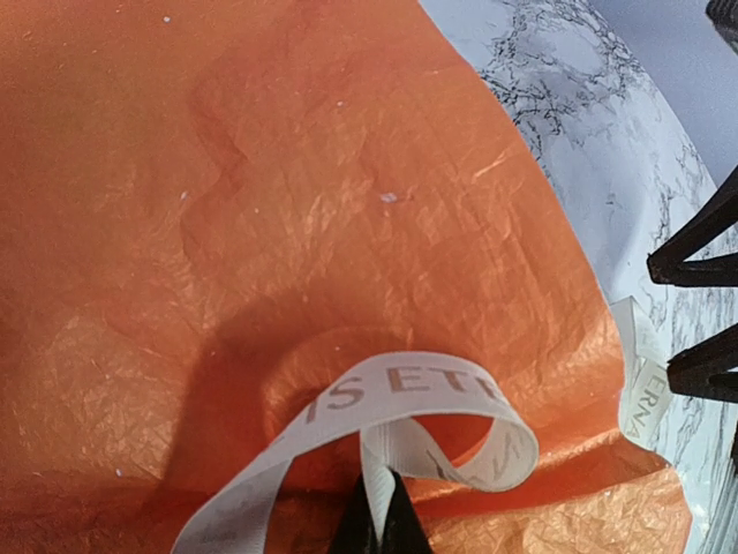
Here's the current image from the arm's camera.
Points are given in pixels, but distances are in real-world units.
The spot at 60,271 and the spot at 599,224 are 21.3 cm apart.
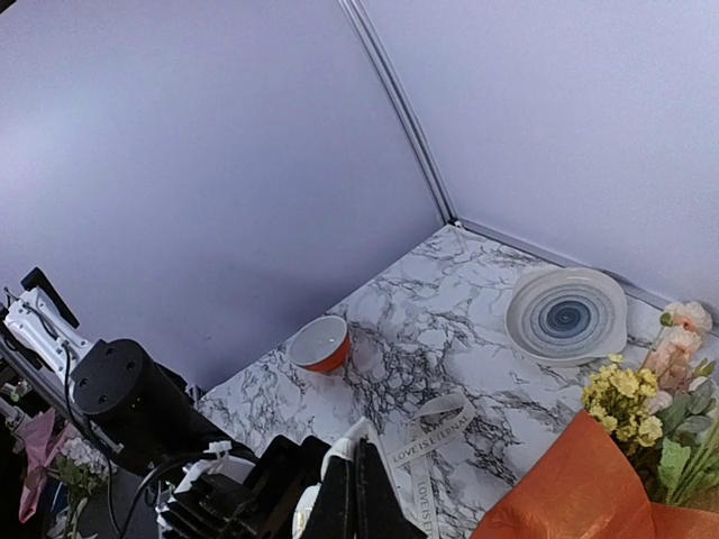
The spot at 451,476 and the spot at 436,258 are 47.8 cm apart.
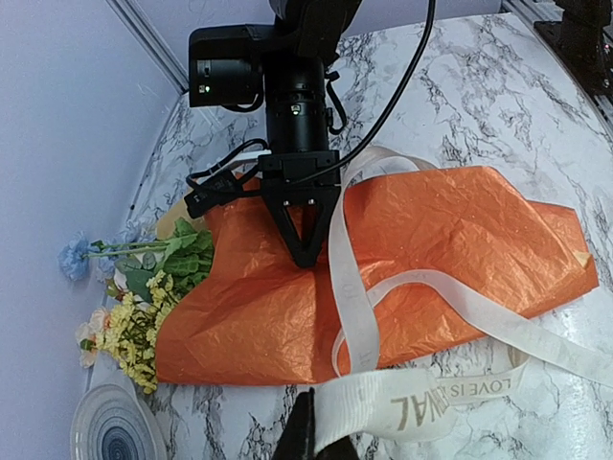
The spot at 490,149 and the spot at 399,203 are 14.4 cm apart.
